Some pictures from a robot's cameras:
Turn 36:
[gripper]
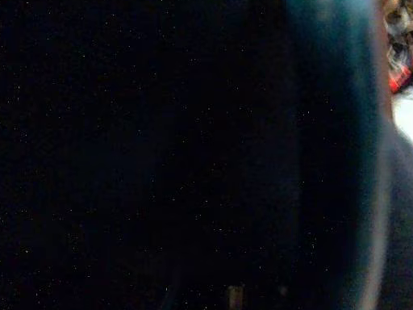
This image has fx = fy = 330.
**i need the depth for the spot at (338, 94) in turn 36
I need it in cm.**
Roughly 6.5 centimetres from the viewpoint.

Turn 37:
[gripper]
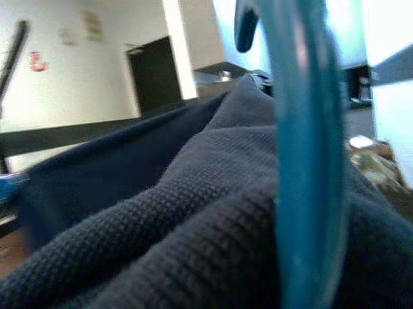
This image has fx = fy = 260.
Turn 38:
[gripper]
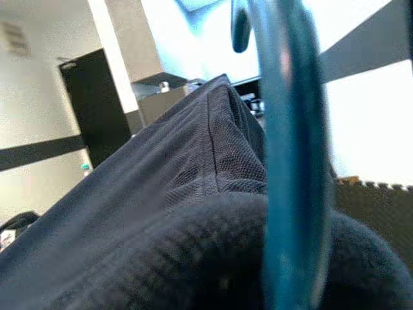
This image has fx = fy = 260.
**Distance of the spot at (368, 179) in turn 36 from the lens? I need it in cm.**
8.8 centimetres or so.

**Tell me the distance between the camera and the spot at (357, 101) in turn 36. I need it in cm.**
Looks like 6.0 centimetres.

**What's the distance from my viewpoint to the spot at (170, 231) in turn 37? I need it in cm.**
Estimated at 7.0 centimetres.

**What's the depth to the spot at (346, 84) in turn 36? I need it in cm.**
The spot at (346, 84) in turn 36 sits about 7.4 centimetres away.

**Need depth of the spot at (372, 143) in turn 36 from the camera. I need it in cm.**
About 6.1 centimetres.

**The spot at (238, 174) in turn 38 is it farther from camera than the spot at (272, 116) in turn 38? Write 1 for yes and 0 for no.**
1

